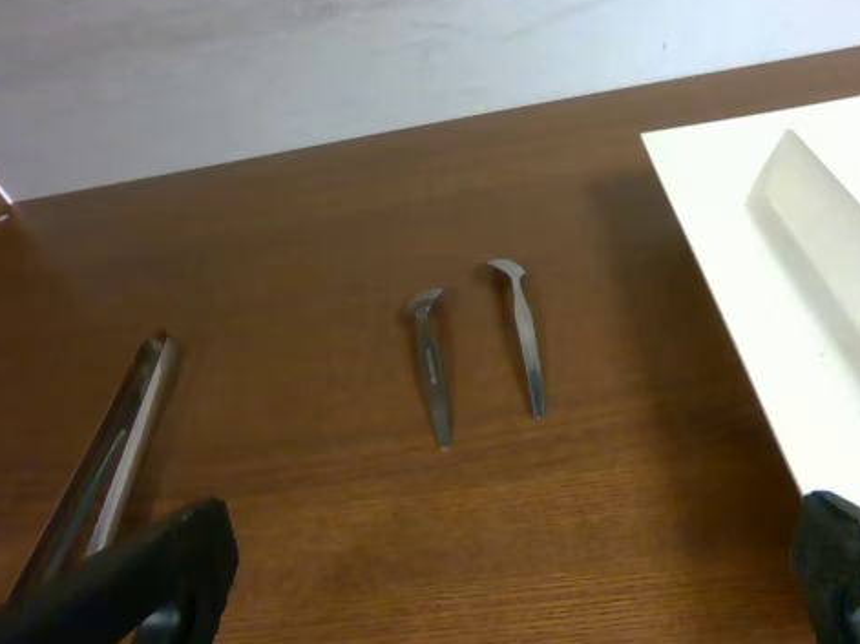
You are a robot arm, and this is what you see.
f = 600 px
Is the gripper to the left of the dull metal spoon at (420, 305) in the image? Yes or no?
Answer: No.
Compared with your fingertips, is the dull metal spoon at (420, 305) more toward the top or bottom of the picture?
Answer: Top.
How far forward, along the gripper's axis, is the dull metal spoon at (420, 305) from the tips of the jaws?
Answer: 268 mm.
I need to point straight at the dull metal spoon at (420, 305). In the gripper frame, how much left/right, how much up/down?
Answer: Left by 62 mm and down by 86 mm.
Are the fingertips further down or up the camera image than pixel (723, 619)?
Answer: Up.
